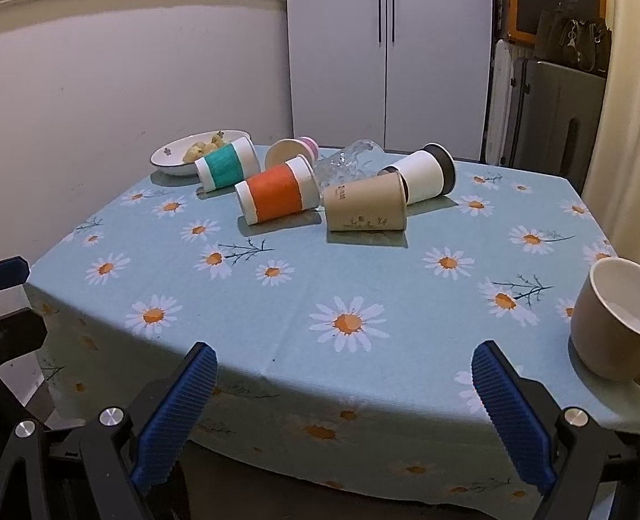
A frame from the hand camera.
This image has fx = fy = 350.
[INFO] the spot at x=359, y=283 camera depth (mm): 328
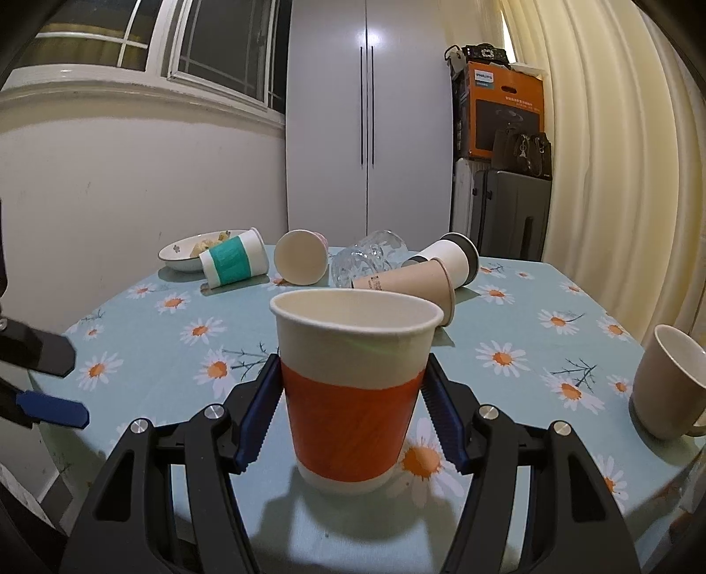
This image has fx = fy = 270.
[INFO] the spot at x=245, y=400 camera depth (mm): 83
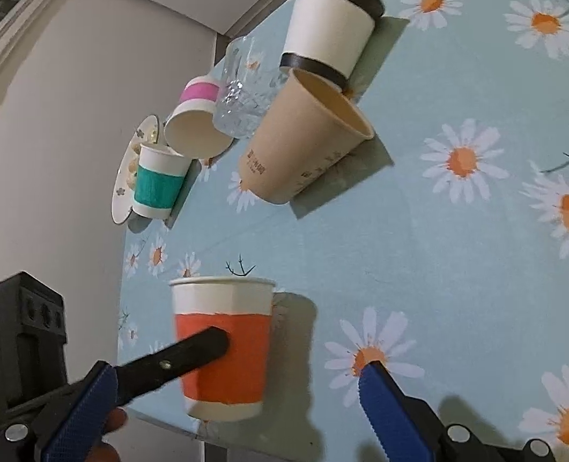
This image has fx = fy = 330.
[INFO] the spot at x=23, y=116 camera depth (mm): 692
